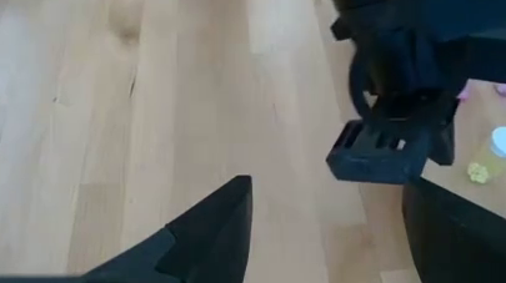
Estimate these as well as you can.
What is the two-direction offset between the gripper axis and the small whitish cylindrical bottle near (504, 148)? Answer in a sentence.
To line the gripper up with the small whitish cylindrical bottle near (504, 148) in its own frame, it should move 16.2 centimeters right and 7.8 centimeters down.
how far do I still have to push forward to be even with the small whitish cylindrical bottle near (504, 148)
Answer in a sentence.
For the fingertips to be even with the small whitish cylindrical bottle near (504, 148), the arm must advance 19.8 centimeters.
